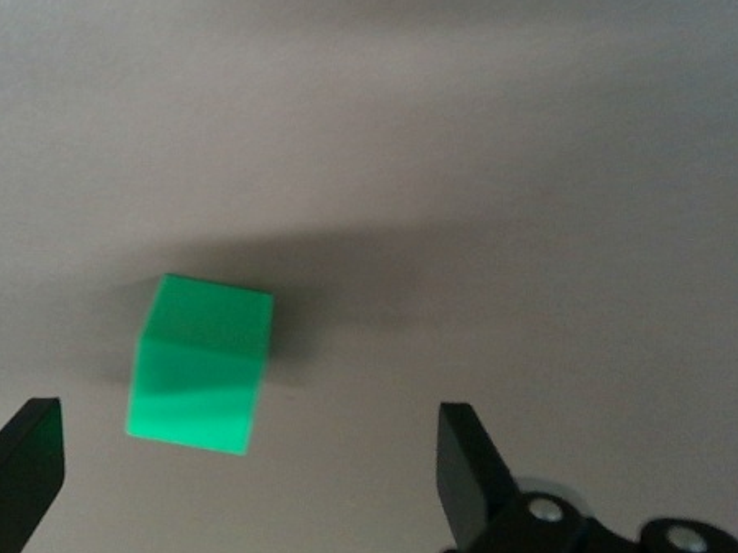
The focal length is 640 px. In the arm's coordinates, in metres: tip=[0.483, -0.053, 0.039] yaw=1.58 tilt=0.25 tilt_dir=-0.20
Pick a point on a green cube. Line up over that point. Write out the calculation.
Green cube: at (201, 364)
Spot straight below the gripper: (254, 421)
Gap right in the image ~ -0.013 m
Gap up in the image ~ 0.018 m
Image right, in the arm's axes = (cos(yaw), sin(yaw)) = (cos(1.58), sin(1.58)) = (-0.009, 1.000)
Image up, in the arm's axes = (-sin(yaw), cos(yaw)) = (-1.000, -0.009)
Move = gap right * image right + gap up * image up = -0.013 * (-0.009, 1.000) + 0.018 * (-1.000, -0.009) = (-0.018, -0.013) m
Goal = tip + move = (0.483, -0.053) + (-0.018, -0.013) = (0.465, -0.066) m
Distance to move = sqrt((-0.018)**2 + (-0.013)**2) = 0.022 m
Lined up before the move (within 0.02 m)? 0.022 >= 0.02, so no
